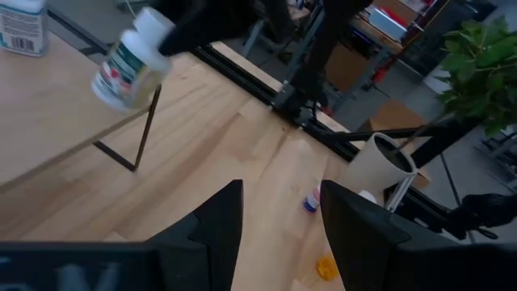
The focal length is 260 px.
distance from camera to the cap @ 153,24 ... 22 centimeters
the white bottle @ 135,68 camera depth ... 23 centimeters
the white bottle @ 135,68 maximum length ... 10 centimeters
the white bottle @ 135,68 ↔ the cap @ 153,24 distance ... 4 centimeters
